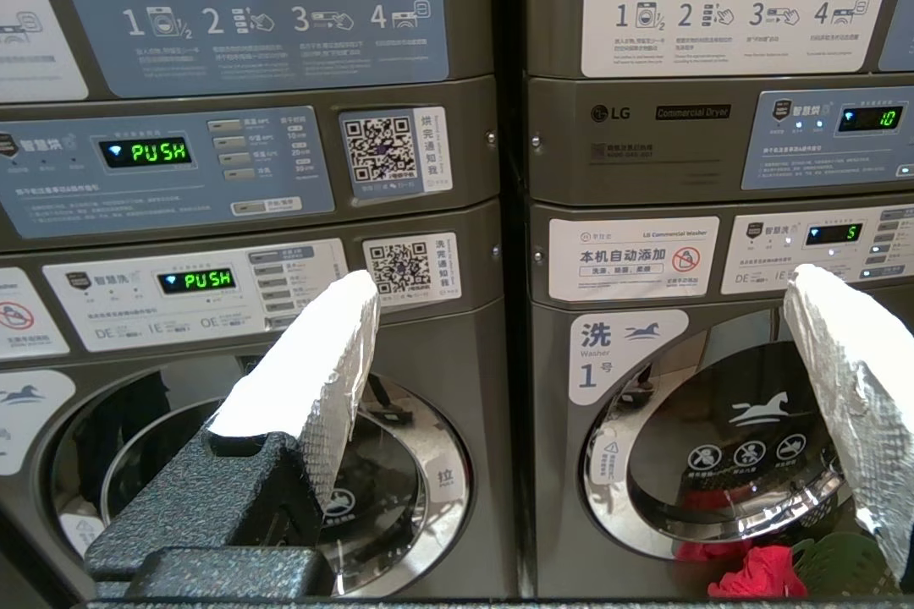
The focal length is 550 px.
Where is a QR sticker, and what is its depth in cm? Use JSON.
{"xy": [380, 136], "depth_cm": 53.3}
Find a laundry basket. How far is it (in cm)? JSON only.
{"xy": [843, 569], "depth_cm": 101.4}
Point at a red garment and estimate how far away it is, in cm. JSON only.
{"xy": [768, 580], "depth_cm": 91.7}
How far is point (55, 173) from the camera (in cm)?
48.3
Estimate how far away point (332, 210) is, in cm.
55.6
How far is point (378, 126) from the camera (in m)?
0.53
